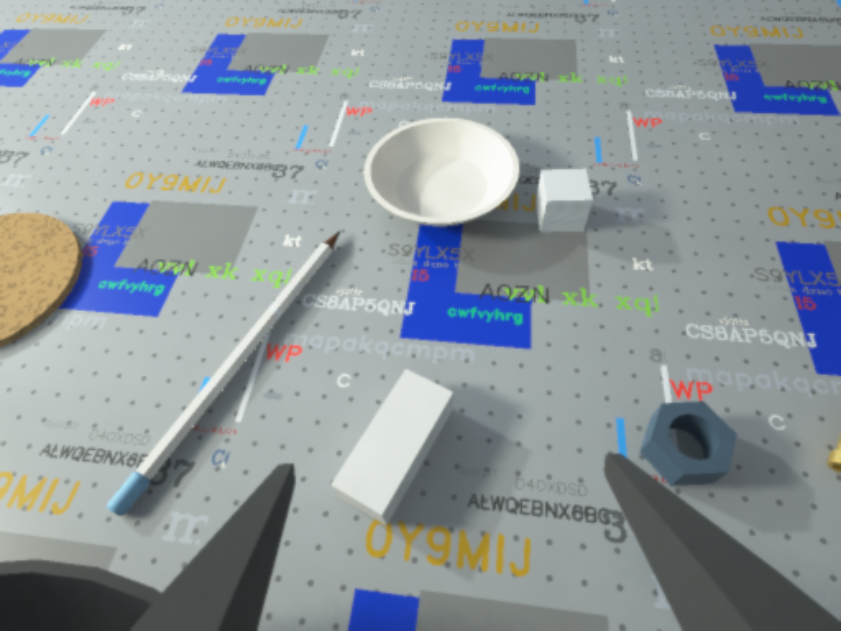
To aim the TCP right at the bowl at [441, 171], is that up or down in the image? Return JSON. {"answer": "up"}
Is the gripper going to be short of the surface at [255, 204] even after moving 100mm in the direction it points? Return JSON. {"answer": true}
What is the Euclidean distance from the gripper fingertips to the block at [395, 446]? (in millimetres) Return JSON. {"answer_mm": 49}
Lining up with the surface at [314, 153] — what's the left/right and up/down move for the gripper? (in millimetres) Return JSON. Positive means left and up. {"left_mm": 62, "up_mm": 76}
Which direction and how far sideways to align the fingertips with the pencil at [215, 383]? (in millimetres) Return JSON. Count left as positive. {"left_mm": 87}
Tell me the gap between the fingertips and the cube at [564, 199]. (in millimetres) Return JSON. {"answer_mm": 148}
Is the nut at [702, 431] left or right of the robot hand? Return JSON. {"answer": "right"}
